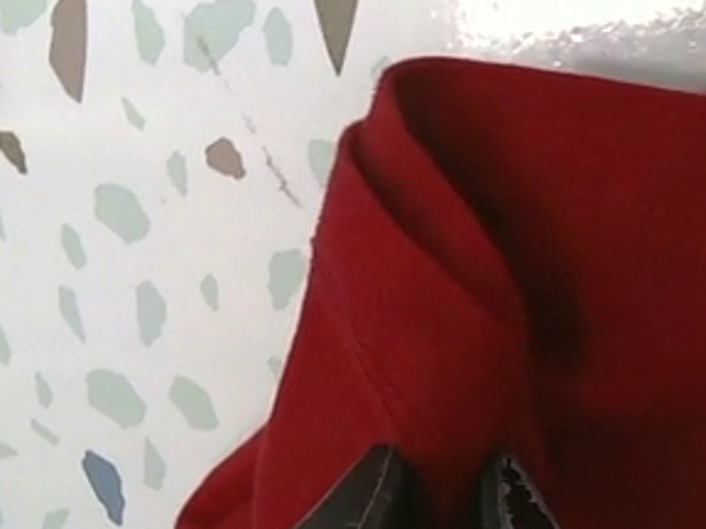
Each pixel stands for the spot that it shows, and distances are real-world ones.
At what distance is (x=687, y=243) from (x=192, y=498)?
134mm

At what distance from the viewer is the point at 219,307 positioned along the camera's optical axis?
234mm

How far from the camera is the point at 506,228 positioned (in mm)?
170

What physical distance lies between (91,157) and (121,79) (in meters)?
0.022

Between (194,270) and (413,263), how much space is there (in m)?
0.090

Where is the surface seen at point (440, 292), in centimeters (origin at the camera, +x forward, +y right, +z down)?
(15.6, 1.4, 0.5)

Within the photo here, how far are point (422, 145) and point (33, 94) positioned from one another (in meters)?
0.124

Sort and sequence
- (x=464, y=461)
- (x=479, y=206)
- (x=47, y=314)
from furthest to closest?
(x=47, y=314)
(x=479, y=206)
(x=464, y=461)

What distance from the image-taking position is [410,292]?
0.158m

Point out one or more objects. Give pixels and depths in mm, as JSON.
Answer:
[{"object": "red cloth", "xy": [675, 326], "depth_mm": 159}]

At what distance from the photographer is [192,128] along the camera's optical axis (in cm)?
22.6

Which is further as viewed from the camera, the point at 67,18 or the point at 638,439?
the point at 67,18

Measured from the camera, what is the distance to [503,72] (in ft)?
0.550

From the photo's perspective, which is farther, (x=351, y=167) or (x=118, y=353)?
(x=118, y=353)

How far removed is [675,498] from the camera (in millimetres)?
165

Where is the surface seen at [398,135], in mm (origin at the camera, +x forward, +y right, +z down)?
(165, 8, -22)

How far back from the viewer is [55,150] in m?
0.250

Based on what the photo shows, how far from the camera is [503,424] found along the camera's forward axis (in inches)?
6.05
